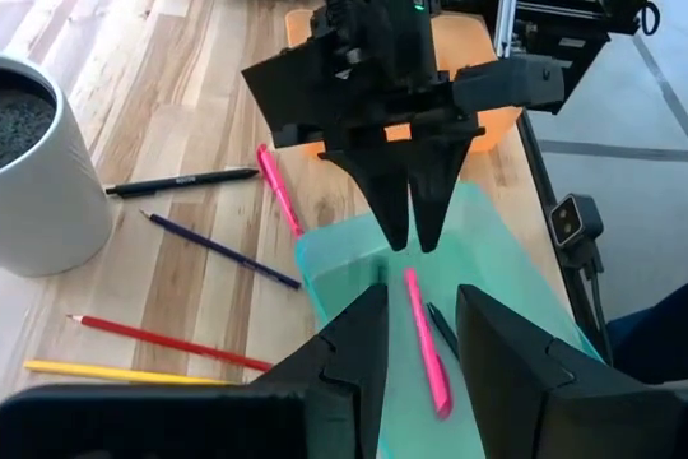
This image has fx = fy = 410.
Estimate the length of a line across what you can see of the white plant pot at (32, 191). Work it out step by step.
Physical size ≈ 16.5 cm
Edges: (46, 74), (46, 276)
Size in pixels = 276 − 74 = 202 px
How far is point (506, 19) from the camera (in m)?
0.63
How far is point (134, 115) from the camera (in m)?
0.46
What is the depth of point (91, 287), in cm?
35.6
